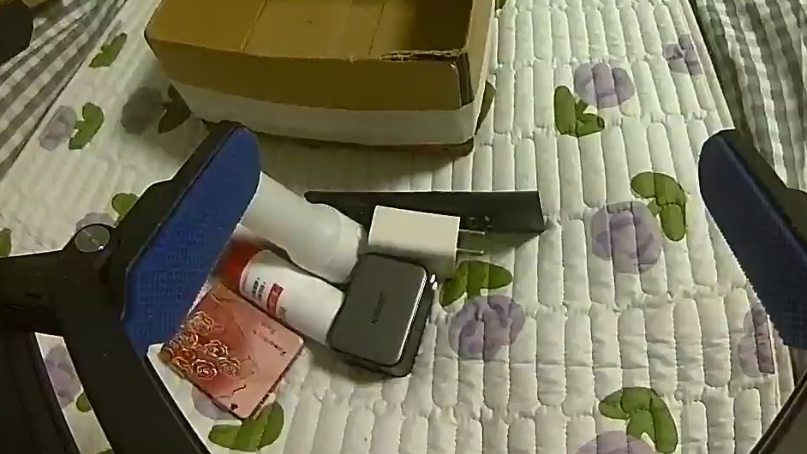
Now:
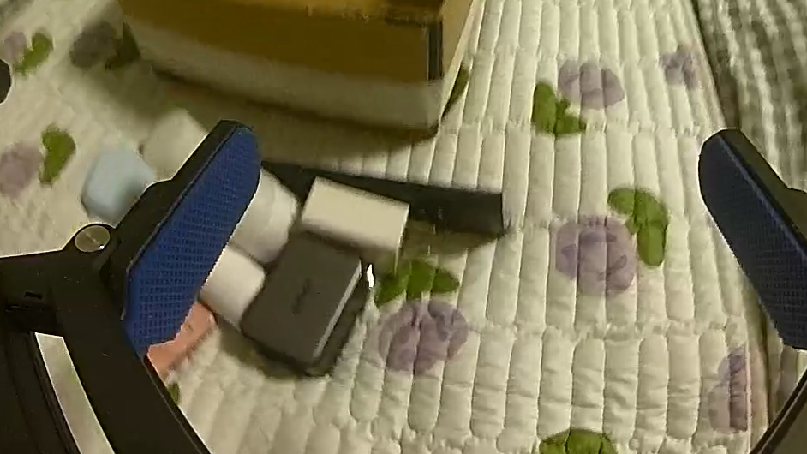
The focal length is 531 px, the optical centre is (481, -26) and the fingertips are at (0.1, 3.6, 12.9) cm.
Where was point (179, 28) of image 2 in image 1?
[227, 88]
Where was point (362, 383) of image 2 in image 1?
[440, 375]
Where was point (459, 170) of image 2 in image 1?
[497, 176]
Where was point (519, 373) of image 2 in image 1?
[573, 346]
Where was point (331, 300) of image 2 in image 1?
[404, 308]
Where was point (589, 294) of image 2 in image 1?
[625, 271]
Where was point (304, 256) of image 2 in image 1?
[374, 273]
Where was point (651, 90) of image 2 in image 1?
[658, 82]
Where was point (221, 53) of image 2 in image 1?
[271, 105]
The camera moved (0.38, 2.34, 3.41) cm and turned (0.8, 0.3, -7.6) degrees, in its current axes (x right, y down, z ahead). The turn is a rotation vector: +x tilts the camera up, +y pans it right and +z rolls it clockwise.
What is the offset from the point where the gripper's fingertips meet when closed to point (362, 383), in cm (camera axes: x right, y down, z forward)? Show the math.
In image 1: (440, 375)
Lens distortion: too large to triangulate
Estimated depth ≈ 18.8 cm
Right of the camera ≈ -5.5 cm
Down from the camera ≈ 19.0 cm
Offset = (right, down, depth) − fingertips = (-5.5, 19.0, 18.8) − (0.1, 3.6, 12.9) = (-5.6, 15.4, 5.9) cm
Between the fingers? no
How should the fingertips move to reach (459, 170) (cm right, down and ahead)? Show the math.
In image 1: (497, 176)
Lens distortion: too large to triangulate
Estimated depth ≈ 29.5 cm
Right of the camera ≈ -1.3 cm
Down from the camera ≈ 11.4 cm
Offset = (right, down, depth) − fingertips = (-1.3, 11.4, 29.5) − (0.1, 3.6, 12.9) = (-1.4, 7.8, 16.6) cm
Between the fingers? no
